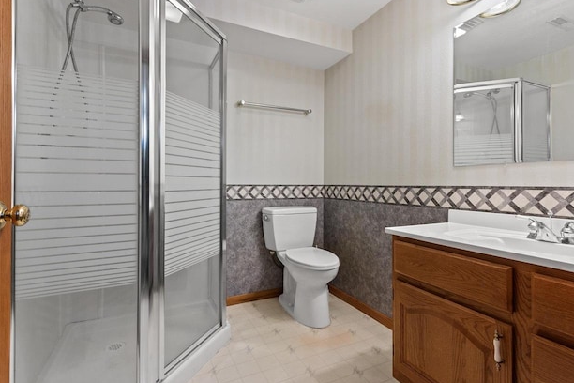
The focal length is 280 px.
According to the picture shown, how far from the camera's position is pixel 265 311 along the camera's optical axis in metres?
2.28

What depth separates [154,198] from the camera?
1317 millimetres

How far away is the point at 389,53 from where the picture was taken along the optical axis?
2005 millimetres

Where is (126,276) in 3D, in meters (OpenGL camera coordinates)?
(-0.73, -0.39, -1.30)

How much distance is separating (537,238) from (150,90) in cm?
176

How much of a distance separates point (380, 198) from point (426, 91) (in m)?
0.77

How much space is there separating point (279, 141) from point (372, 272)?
1.36 m

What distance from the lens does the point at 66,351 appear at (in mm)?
1343

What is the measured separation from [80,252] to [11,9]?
93 cm

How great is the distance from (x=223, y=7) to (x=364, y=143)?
1414mm

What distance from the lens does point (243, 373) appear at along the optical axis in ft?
5.04

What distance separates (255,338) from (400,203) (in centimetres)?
132

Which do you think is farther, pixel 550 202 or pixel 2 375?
pixel 550 202

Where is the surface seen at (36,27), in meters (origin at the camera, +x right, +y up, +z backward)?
(-0.97, 0.63, -1.10)

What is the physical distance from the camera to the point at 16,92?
97 centimetres

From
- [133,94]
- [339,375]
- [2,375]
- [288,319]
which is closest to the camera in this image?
[2,375]

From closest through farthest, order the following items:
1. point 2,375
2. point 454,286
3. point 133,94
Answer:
point 2,375, point 454,286, point 133,94

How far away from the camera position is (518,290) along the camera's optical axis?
0.90 m

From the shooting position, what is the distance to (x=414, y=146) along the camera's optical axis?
6.01ft

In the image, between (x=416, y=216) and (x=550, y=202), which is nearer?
(x=550, y=202)

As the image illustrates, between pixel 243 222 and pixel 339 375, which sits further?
pixel 243 222

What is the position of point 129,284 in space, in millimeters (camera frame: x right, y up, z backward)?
(-719, -428, -1308)

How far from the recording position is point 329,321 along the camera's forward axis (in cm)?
207
